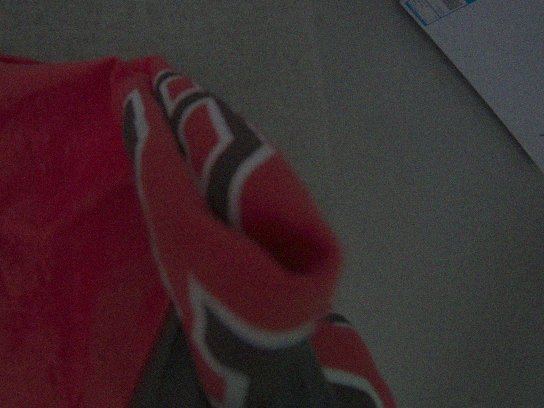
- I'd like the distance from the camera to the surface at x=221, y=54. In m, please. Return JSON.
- {"answer_m": 0.150}
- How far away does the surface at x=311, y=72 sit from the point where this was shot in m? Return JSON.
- {"answer_m": 0.177}
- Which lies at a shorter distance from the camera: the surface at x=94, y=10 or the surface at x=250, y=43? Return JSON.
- {"answer": "surface at x=94, y=10"}
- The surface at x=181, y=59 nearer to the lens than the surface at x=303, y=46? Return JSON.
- {"answer": true}
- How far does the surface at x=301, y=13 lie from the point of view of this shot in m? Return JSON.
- {"answer_m": 0.176}
